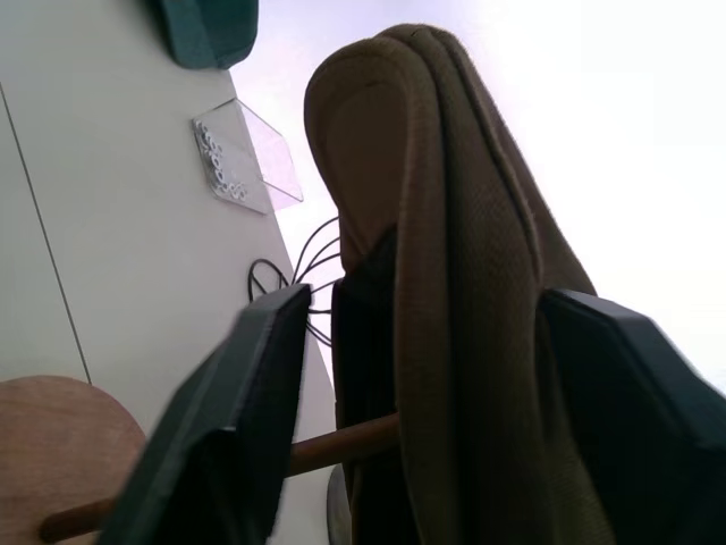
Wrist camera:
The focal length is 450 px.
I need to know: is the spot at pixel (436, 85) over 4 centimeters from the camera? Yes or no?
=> Yes
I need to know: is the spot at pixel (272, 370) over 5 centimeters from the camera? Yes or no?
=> Yes
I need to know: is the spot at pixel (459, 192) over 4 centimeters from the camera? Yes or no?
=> Yes
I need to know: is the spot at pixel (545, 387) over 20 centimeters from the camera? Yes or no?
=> No
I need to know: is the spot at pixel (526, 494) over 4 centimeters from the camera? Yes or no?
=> Yes
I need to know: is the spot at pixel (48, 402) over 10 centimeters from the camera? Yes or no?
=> Yes
